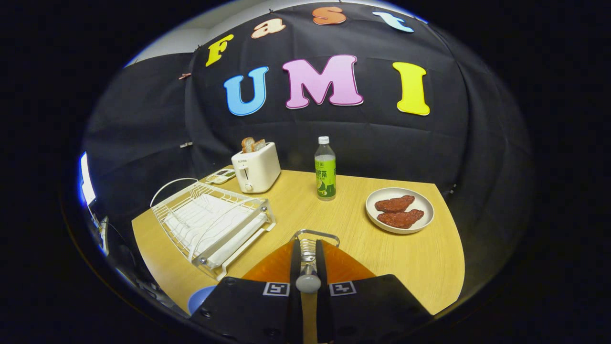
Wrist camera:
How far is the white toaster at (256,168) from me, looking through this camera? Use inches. About 20 inches.
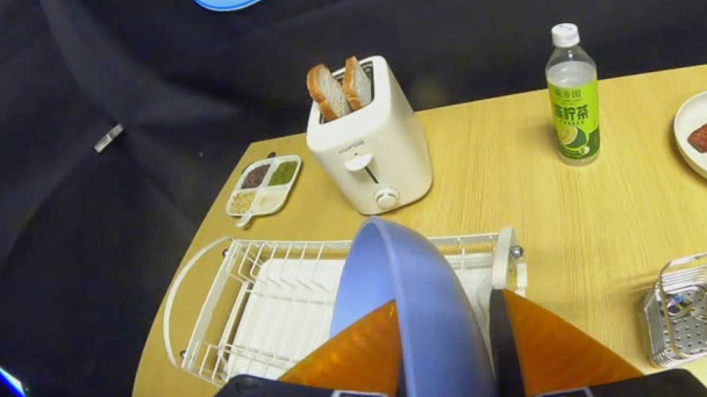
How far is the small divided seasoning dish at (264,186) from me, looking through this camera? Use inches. About 28 inches.
